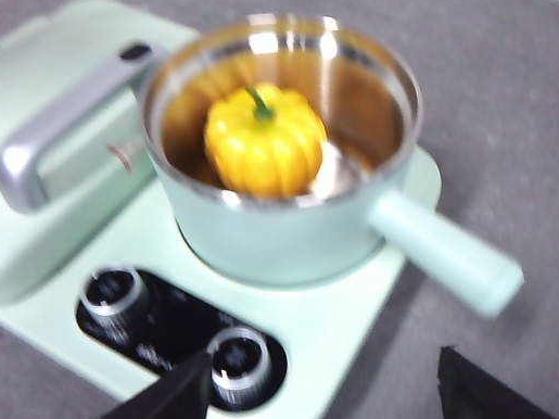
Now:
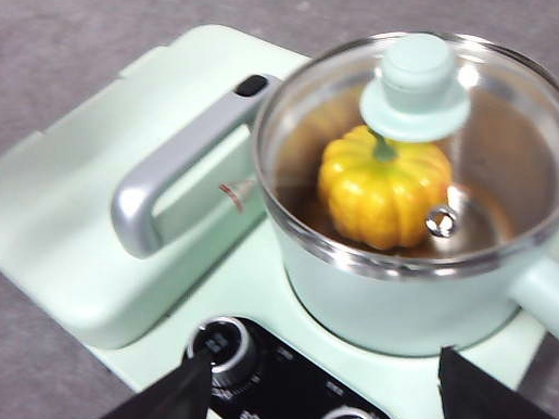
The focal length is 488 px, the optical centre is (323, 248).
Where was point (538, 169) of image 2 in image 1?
[391, 122]
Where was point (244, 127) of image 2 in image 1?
[129, 91]
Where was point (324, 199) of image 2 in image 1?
[210, 155]
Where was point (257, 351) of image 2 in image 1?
[151, 295]
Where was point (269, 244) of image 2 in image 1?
[159, 199]
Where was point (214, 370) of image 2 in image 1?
[109, 312]
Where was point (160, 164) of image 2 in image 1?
[43, 121]
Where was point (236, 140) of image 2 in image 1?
[121, 104]
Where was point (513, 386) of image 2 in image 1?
[379, 306]
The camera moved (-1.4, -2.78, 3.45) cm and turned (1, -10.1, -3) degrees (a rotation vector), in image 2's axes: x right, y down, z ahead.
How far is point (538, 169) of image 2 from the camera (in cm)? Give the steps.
Match in image 1: (391, 122)
Lens distortion: small
Without the rotation = (391, 122) rotated by (-1, 10.1, 3) degrees = (488, 132)
Disparity in x = 488 − 538 = -50 px
Pixels from centre = 488 − 323 = 165 px
Depth = (focal length × move right − pixels from centre × move ahead) / disparity = (488 × (-1.4) − 165 × 3.45) / (-50) = (-683.2 − 569.25) / (-50) = -1252.45 / (-50) = 25.0 cm
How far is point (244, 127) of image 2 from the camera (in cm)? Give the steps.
Match in image 1: (129, 91)
Lens distortion: small
Without the rotation = (129, 91) rotated by (-1, 10.1, 3) degrees = (231, 101)
Disparity in y = 101 − 127 = -26 px
Pixels from centre = 101 − 248 = -147 px
Depth = (focal length × move down − pixels from centre × move ahead) / disparity = (488 × (-2.78) − (-147) × 3.45) / (-26) = (-1356.64 − (-507.15)) / (-26) = -849.49 / (-26) = 32.7 cm
